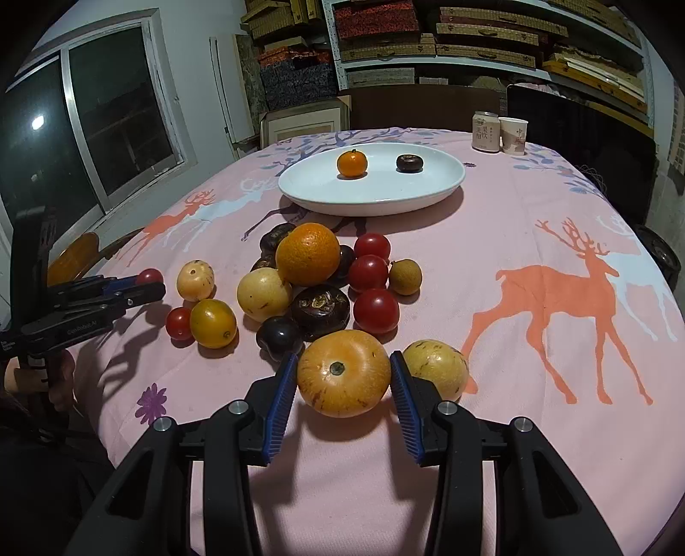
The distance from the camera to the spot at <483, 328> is 164 millimetres.
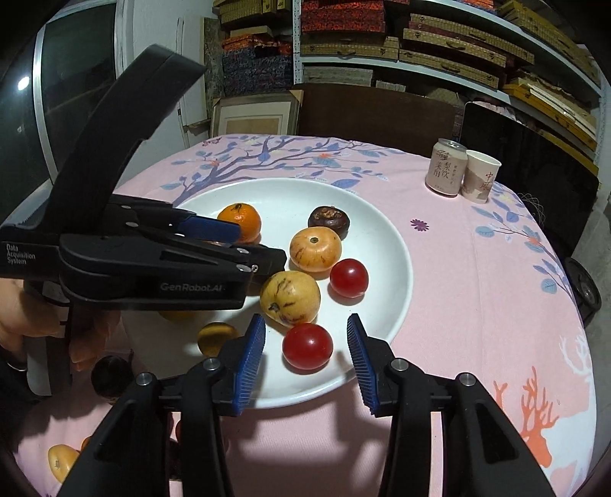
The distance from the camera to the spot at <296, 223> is 262 millimetres.
